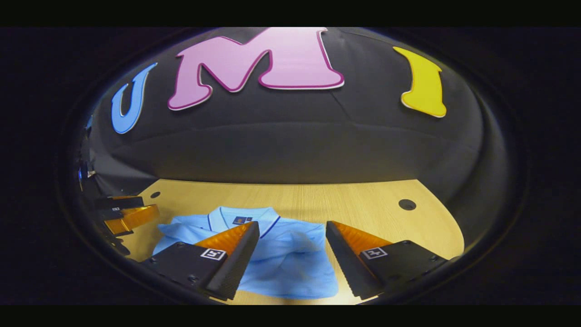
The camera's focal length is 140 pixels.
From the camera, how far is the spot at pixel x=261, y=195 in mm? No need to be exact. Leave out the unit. 406
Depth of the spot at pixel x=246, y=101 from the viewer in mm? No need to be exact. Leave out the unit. 214
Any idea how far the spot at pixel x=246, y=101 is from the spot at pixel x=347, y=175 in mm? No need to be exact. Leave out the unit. 359
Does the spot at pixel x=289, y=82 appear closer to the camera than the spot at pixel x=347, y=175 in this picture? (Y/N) Y
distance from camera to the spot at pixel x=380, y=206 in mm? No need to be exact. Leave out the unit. 313
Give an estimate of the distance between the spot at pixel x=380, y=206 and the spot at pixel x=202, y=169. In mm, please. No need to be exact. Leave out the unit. 566
